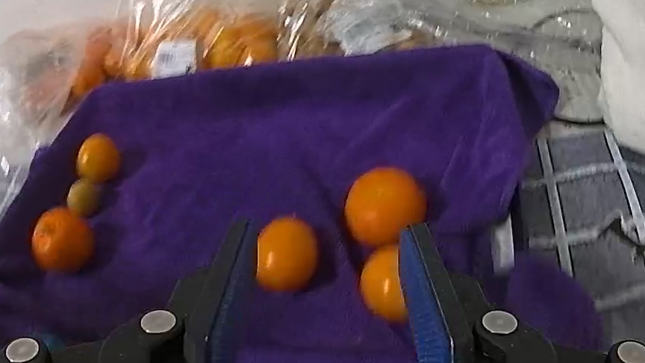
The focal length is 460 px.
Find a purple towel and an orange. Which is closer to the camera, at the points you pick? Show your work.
Purple towel: pixel (260, 143), depth ≈ 31.1 cm
Orange: pixel (384, 201), depth ≈ 21.5 cm
Depths: 21.5 < 31.1
Closer: orange
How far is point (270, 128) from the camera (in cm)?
31.9
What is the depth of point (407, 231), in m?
0.112
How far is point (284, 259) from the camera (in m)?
0.208
